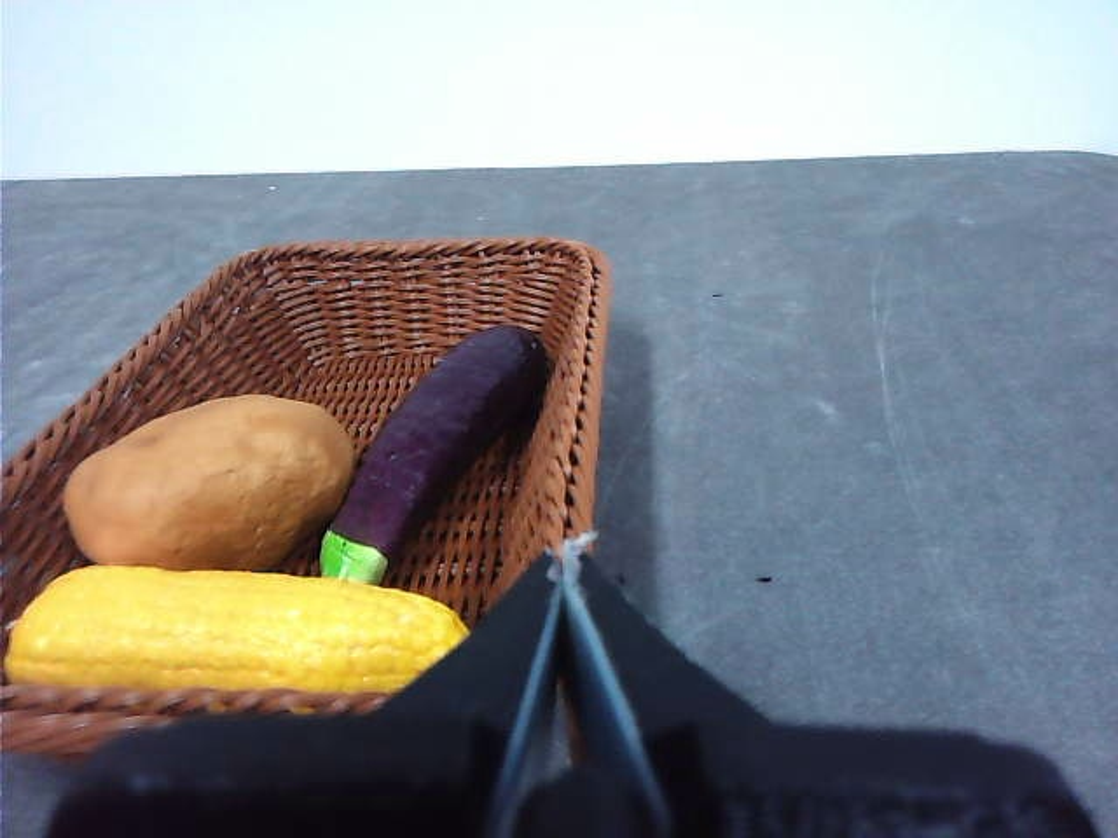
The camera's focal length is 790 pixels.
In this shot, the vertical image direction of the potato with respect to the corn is up.
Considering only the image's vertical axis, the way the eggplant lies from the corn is up.
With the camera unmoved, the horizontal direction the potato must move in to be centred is right.
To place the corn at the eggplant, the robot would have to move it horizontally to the right in the image.
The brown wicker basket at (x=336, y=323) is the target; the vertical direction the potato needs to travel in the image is up.
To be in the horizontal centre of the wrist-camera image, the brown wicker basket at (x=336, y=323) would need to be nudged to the right.
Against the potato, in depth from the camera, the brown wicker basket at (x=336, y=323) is farther.
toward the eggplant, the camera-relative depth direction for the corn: farther
